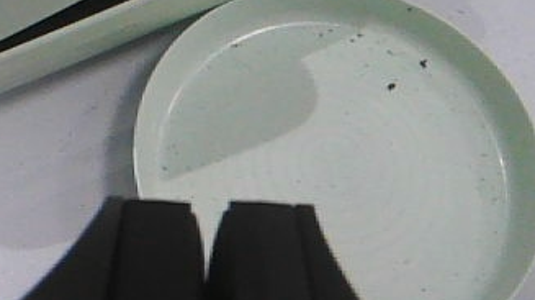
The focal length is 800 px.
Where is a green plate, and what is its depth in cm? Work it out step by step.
Position in the image: (334, 97)
Opposite edges: (173, 44), (534, 252)
Apparent size = √((534 - 173)² + (252 - 44)²) = 417 px
Actual size ≈ 18.5 cm
Distance = focal length · actual size / apparent size = 800 · 18.5 / 417 = 35.5 cm
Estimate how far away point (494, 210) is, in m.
0.368
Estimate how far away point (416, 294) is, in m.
0.346
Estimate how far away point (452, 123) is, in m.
0.390
